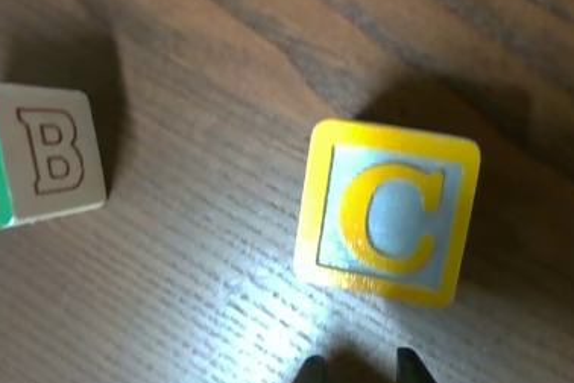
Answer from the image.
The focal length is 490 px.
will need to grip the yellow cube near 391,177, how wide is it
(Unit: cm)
3.0cm.
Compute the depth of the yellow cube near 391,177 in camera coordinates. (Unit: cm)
8.8cm.
